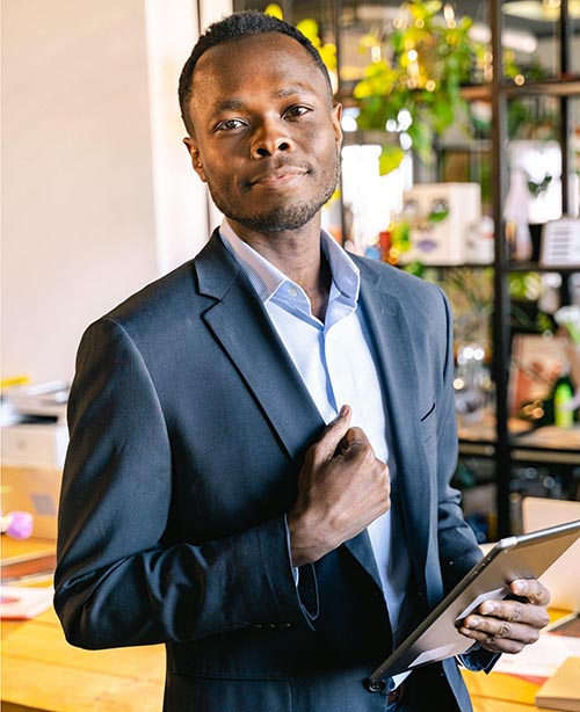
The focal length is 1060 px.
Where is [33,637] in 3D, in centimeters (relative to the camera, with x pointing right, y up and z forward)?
(-59, -64, 243)

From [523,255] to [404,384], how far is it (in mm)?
2725

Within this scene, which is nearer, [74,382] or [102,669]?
[74,382]

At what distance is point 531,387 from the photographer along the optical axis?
4.29 metres

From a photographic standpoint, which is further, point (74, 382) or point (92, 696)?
point (92, 696)

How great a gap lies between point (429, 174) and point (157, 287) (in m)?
8.40

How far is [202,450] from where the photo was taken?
52.4 inches

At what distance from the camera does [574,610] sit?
235 cm

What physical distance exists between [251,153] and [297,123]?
8cm

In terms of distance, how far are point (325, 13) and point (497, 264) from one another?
4.51 meters

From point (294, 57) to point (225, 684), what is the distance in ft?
2.74

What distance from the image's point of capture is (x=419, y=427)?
149 cm

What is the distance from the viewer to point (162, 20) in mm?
3715

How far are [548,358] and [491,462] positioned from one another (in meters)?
0.62

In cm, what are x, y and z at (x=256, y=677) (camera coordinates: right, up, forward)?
(-4, -41, 136)

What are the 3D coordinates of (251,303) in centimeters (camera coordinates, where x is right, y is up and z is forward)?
(-5, 7, 142)

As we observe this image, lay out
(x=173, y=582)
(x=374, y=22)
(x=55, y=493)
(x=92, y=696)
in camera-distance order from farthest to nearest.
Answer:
(x=374, y=22)
(x=55, y=493)
(x=92, y=696)
(x=173, y=582)

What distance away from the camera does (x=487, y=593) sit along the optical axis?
51.7 inches

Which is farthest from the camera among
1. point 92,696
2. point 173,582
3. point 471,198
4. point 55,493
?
point 471,198

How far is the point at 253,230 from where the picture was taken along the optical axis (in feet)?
4.78

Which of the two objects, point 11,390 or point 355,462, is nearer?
point 355,462

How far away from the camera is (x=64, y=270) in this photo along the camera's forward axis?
3928mm

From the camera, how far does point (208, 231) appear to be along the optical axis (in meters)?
3.96
